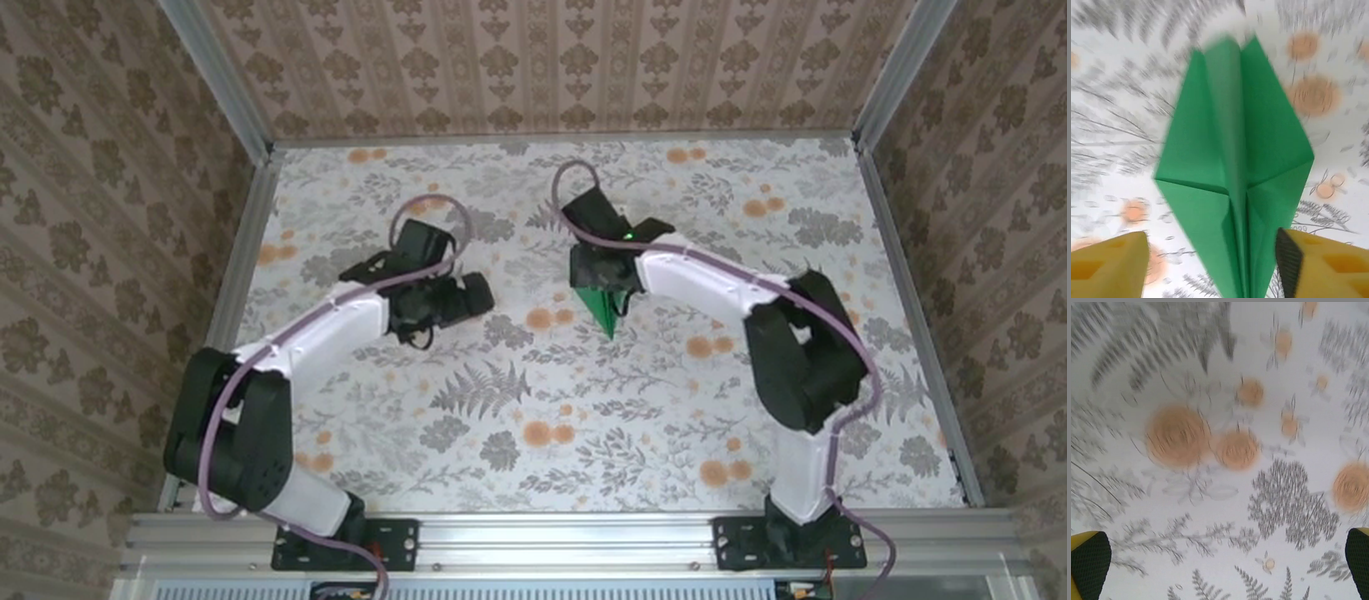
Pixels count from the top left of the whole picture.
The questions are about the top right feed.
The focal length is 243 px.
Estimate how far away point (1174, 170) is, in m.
0.163
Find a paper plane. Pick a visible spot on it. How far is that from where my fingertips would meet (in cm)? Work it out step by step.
Where the fingertips would meet: pixel (1213, 241), depth ~ 9.3 cm
Paper plane: pixel (1233, 180), depth ~ 14.4 cm
Forward = object depth - fingertip depth = 14.4 - 9.3 = 5.1 cm
Right of the fingertips ~ 1.3 cm
Down from the fingertips ~ -1.7 cm
Distance = sqrt(forward**2 + right**2 + down**2) = sqrt(5.1**2 + 1.3**2 + (-1.7)**2) = 5.5 cm
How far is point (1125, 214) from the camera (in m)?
0.179
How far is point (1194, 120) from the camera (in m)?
0.166
